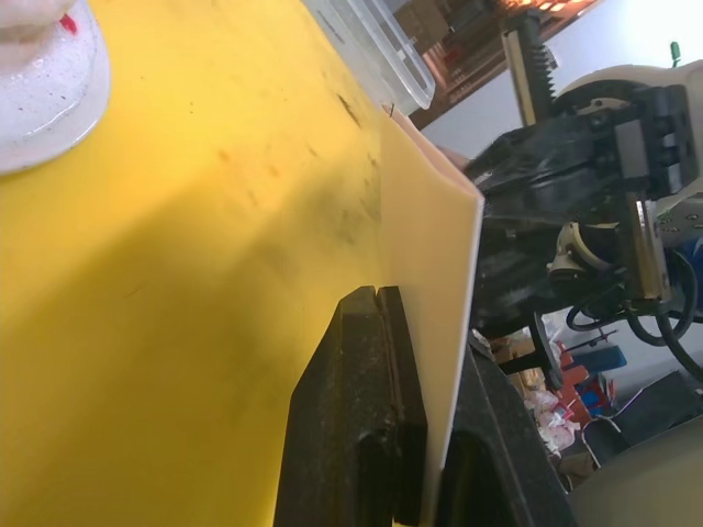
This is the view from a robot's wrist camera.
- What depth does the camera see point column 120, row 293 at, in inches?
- The depth is 4 inches.
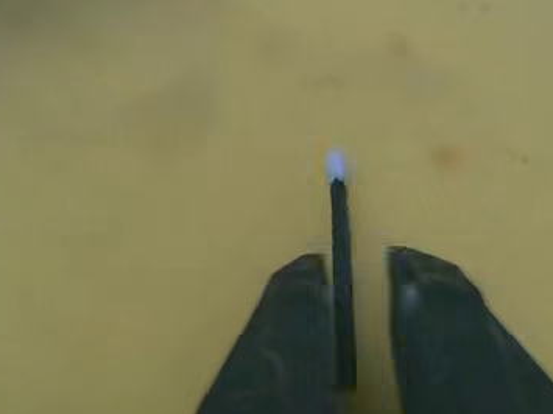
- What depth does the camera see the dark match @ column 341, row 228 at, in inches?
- The depth is 4 inches.
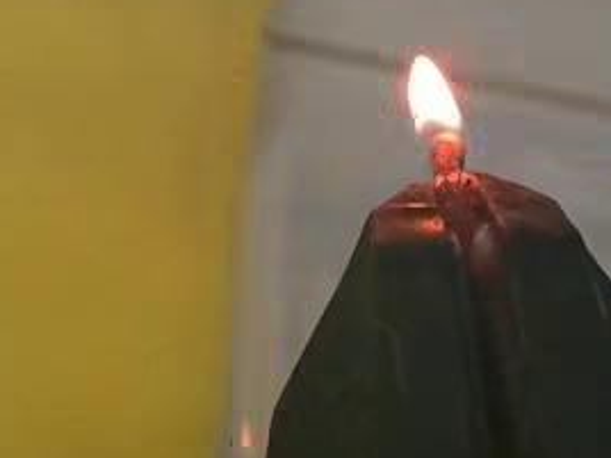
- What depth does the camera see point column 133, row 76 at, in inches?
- The depth is 9 inches.
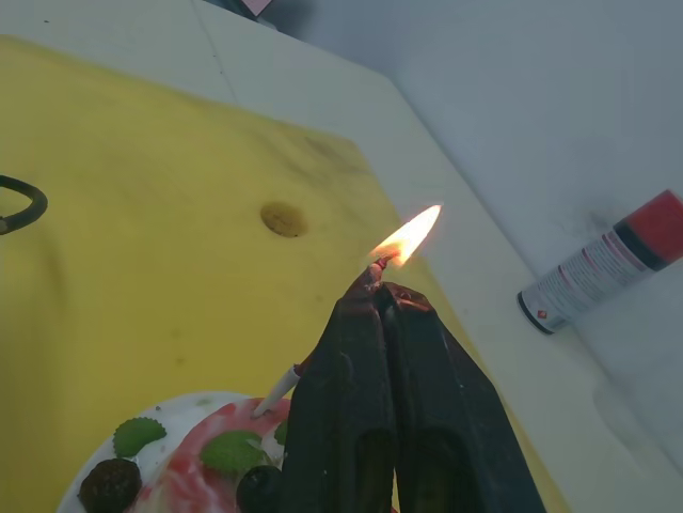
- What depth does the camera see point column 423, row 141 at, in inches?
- The depth is 27 inches.
